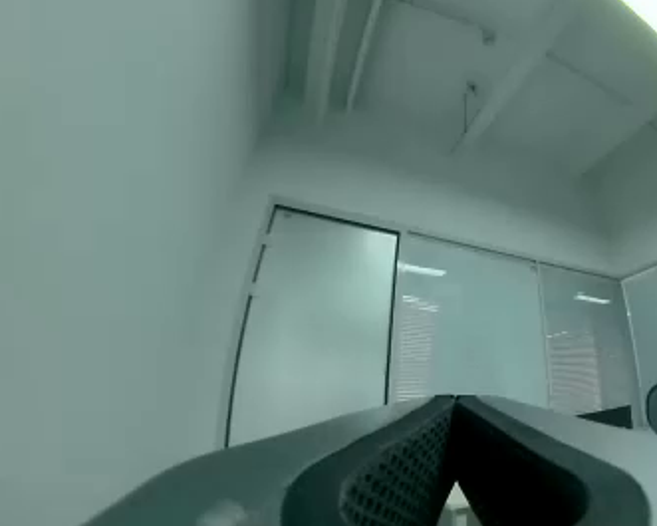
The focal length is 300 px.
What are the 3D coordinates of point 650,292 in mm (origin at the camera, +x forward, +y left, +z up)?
(1782, -3014, -345)

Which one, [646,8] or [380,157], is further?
[380,157]

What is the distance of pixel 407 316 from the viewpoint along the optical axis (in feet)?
6.50

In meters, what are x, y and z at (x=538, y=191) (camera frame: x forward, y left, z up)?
(2.474, -2.082, 0.749)

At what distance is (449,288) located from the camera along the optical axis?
2.07 meters

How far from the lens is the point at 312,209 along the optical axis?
7.186 ft

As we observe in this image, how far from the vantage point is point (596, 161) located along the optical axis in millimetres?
2379

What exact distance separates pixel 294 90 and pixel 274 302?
1845 millimetres

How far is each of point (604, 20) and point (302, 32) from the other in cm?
234.0

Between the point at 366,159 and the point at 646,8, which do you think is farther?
the point at 366,159

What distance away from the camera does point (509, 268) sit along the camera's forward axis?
215.1 centimetres

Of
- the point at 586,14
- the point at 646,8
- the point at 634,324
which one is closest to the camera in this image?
the point at 646,8

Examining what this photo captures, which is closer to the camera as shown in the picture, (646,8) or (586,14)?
(646,8)

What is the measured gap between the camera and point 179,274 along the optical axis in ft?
5.32

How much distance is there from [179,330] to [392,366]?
125.2 centimetres

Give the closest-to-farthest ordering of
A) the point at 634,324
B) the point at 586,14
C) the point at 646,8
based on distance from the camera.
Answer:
the point at 646,8
the point at 586,14
the point at 634,324

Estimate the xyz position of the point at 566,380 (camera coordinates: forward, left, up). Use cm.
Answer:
(182.2, -183.8, -101.6)

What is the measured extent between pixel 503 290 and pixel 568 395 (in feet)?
3.50

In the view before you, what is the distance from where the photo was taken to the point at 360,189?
7.511ft

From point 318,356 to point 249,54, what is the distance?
1.83m

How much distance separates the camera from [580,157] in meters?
2.43

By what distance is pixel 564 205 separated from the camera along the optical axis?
2450 millimetres

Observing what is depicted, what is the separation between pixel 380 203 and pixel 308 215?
539 mm
